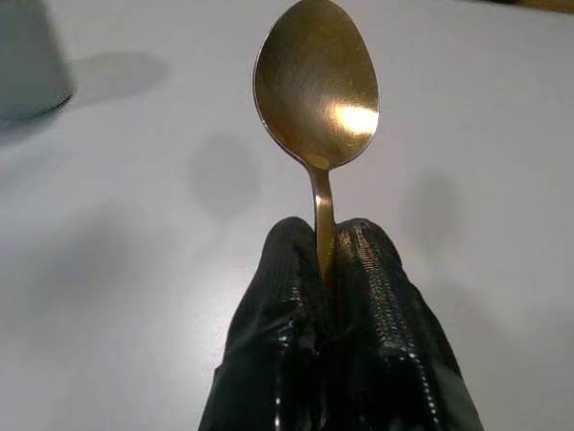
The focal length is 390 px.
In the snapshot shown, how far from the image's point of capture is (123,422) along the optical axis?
160 mm

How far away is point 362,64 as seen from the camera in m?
0.125

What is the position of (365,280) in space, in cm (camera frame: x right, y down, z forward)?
(1.4, 1.2, 7.0)

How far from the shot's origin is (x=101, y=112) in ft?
1.000

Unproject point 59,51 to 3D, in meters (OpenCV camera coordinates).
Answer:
(-0.165, -0.119, 0.278)

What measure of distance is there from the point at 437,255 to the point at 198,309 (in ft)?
0.445

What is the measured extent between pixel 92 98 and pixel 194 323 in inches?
8.83

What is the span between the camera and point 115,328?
0.187 m

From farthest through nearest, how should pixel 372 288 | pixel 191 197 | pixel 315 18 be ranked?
1. pixel 191 197
2. pixel 315 18
3. pixel 372 288

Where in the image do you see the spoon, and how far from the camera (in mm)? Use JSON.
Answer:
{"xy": [316, 82], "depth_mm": 122}

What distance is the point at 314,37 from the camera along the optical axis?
4.75 inches

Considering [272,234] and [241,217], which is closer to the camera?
[272,234]

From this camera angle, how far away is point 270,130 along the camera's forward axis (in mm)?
116

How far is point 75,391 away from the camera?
167mm

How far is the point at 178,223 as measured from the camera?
23.4 cm

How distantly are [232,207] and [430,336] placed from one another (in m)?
0.193

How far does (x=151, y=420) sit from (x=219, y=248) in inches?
3.62

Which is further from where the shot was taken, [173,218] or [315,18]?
[173,218]
